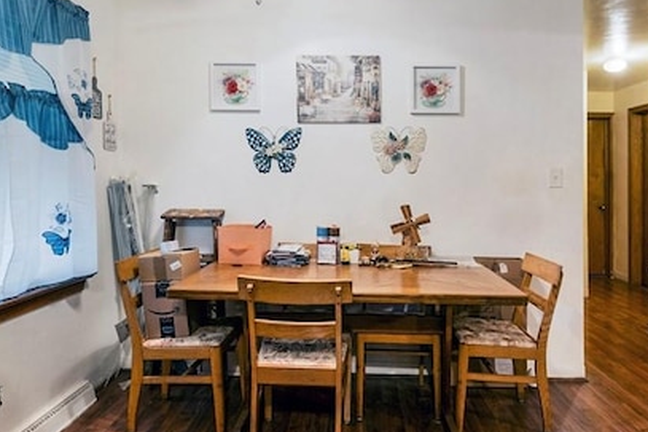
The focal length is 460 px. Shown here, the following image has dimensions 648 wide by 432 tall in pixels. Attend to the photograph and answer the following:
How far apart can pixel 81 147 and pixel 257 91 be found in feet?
3.54

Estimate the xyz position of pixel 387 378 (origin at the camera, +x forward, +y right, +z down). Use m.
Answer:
(3.04, 0.42, 1.05)

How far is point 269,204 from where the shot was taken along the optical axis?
310 cm

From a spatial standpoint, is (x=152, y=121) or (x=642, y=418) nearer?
(x=642, y=418)

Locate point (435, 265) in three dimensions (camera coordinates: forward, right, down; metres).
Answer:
(2.73, 0.67, 0.29)

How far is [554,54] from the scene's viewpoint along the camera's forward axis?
2886 mm

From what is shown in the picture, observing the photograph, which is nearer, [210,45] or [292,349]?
[292,349]

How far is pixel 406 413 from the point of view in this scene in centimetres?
257

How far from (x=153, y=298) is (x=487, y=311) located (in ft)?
6.35

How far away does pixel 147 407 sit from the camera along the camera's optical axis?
8.94 feet

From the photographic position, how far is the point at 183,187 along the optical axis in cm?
314

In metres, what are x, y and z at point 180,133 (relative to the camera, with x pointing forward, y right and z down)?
(3.12, -0.94, -0.55)

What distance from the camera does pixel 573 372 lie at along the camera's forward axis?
295 centimetres

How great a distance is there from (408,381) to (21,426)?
207cm

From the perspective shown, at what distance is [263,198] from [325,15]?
1.27 metres

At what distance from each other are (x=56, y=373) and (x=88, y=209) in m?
0.85

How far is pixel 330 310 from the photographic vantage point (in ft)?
9.43

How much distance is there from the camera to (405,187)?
3016 millimetres

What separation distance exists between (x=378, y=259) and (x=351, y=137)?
2.67ft

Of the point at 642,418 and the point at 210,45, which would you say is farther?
the point at 210,45

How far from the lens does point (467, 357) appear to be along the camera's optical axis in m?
2.28
